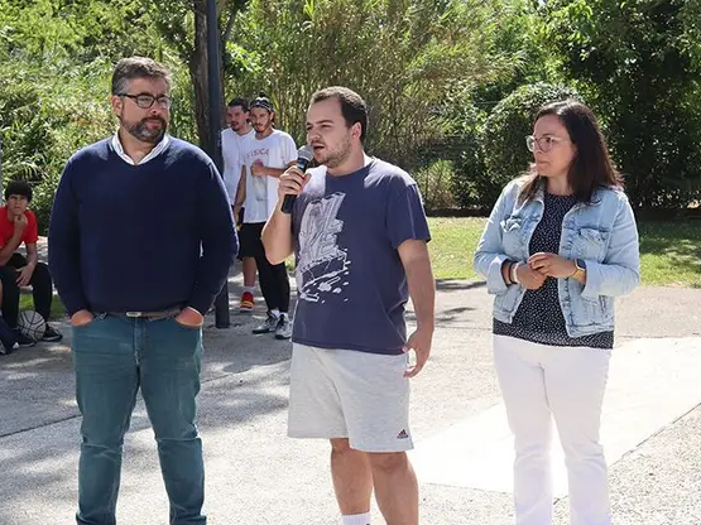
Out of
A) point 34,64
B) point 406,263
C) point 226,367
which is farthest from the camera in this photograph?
point 34,64

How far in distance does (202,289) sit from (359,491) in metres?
1.01

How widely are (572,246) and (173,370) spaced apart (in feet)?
5.38

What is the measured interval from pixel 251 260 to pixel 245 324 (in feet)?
2.39

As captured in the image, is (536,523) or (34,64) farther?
(34,64)

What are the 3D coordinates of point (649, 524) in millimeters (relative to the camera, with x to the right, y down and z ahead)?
(1287, 1127, 5523)

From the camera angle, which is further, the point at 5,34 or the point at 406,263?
the point at 5,34

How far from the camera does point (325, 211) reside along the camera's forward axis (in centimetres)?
483

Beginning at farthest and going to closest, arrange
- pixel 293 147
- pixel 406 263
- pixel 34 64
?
pixel 34 64, pixel 293 147, pixel 406 263

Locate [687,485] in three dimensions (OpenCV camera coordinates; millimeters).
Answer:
(1591, 1052, 6055)

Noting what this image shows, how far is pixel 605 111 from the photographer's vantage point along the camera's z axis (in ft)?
73.3

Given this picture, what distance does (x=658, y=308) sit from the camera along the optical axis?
12.3 metres

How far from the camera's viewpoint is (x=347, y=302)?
474 cm

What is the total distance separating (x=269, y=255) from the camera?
17.3 ft

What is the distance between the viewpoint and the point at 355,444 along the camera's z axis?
15.5 ft

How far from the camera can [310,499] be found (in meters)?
6.06

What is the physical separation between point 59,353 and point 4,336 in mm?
444

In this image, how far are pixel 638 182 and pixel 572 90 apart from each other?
198 cm

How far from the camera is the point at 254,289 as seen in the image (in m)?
13.4

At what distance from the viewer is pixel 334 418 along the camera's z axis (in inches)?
192

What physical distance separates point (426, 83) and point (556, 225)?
57.7 feet

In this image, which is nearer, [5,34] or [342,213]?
[342,213]

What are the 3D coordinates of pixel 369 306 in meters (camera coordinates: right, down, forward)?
(0.07, 0.16, 4.71)
